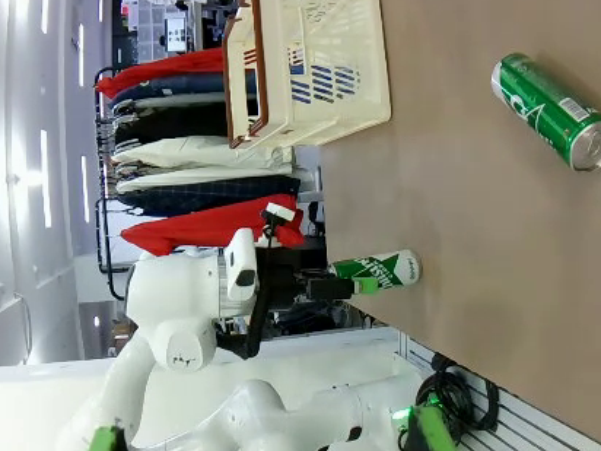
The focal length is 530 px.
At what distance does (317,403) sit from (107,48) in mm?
6598

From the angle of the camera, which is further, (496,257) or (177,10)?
(177,10)

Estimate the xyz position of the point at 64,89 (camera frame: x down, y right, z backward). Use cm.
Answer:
(-159.3, -266.9, -548.0)

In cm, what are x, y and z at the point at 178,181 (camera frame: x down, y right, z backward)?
(-17.0, -46.1, -196.2)

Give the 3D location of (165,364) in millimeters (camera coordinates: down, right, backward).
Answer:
(188, -184, -683)

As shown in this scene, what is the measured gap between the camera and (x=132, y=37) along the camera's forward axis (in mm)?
6380

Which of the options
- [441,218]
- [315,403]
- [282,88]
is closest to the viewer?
[441,218]

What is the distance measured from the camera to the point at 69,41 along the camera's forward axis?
17.842ft

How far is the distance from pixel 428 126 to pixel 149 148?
146.6cm

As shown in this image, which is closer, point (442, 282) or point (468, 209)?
point (468, 209)

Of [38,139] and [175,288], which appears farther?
[38,139]

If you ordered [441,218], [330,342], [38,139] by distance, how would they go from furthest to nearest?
1. [38,139]
2. [330,342]
3. [441,218]

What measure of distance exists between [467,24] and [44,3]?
550.9 centimetres

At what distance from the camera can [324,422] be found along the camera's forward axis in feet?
3.194

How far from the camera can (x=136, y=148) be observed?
195.7 centimetres

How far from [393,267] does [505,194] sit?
9.33 inches

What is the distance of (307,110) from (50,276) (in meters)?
5.059

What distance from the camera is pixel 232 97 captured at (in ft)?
3.641

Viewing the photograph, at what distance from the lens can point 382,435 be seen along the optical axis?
997 millimetres

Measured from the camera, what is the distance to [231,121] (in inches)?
43.82

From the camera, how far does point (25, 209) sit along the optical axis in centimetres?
432.3

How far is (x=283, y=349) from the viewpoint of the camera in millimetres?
2084

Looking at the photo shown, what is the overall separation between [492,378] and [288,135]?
53.8 cm
